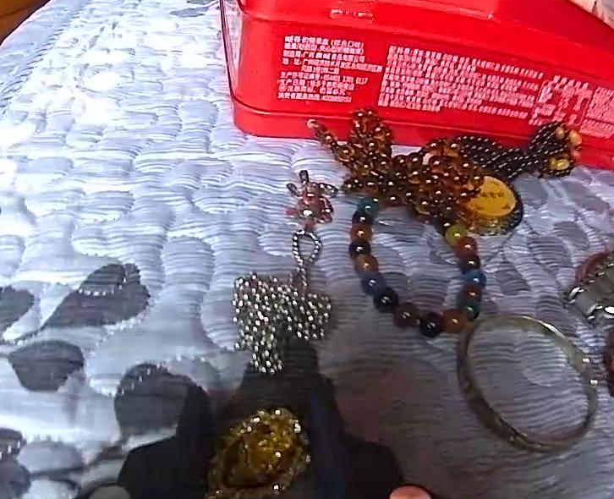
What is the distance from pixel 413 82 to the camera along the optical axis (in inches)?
8.48

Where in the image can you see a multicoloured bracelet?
[414, 274]

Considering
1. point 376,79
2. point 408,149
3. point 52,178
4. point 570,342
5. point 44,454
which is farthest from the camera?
point 408,149

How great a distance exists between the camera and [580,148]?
0.760 ft

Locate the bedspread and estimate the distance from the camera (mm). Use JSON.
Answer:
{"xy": [55, 164], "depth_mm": 192}

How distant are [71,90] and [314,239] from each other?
16.0 centimetres

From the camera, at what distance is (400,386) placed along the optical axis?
0.460ft

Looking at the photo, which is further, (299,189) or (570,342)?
(299,189)

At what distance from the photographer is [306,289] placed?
6.38 inches

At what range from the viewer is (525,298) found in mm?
176

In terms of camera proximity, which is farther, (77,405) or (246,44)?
(246,44)

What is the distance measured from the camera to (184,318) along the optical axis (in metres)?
0.15

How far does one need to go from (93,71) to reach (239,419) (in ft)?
0.72

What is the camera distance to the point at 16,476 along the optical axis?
0.10 metres

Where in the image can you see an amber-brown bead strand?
(414, 172)

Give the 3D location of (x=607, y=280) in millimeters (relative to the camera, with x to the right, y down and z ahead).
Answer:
(117, 10, 177)

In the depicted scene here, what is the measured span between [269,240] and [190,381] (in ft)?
0.20

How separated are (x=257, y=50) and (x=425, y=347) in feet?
0.43

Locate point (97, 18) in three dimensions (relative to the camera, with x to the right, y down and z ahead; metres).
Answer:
(-0.146, -0.169, 0.326)

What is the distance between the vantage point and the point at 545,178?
0.24 m
